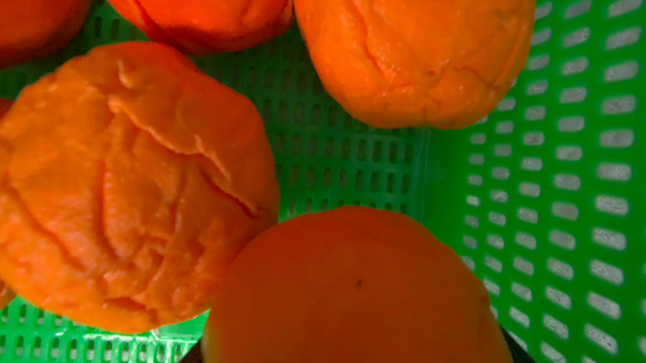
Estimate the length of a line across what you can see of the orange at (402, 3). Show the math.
Real size ≈ 6.2 cm
Opposite edges: (296, 3), (534, 3)
Apparent size = 534 - 296 = 238 px
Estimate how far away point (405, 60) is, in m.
0.080
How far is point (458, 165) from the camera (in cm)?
12.8
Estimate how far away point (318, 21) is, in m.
0.084
